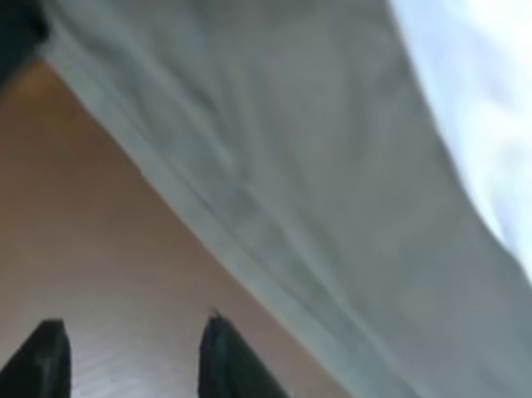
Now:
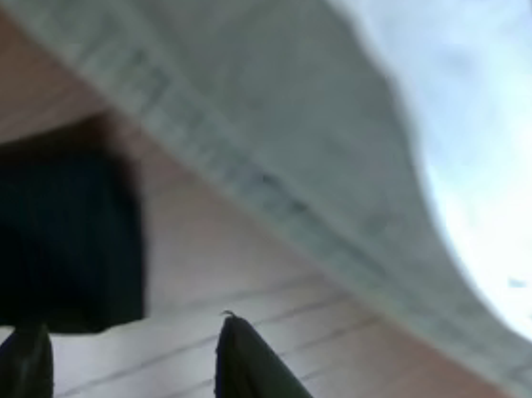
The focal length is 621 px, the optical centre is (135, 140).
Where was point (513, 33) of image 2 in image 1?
out of view
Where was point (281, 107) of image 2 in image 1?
[441, 336]
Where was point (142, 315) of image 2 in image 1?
out of view
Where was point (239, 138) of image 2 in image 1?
[396, 362]
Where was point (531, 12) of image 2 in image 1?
out of view
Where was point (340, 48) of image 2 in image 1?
[504, 284]
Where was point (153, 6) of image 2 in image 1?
[318, 226]
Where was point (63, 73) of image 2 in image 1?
[223, 278]
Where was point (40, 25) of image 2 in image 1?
[207, 232]
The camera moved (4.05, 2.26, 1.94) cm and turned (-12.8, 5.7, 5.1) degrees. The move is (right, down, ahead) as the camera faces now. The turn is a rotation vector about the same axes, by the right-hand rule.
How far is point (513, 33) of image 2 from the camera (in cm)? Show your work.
In image 1: out of view, so can't triangulate
Depth by eye ≈ 22.0 cm
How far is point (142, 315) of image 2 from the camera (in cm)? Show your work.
In image 1: out of view, so can't triangulate
Depth by eye ≈ 26.6 cm
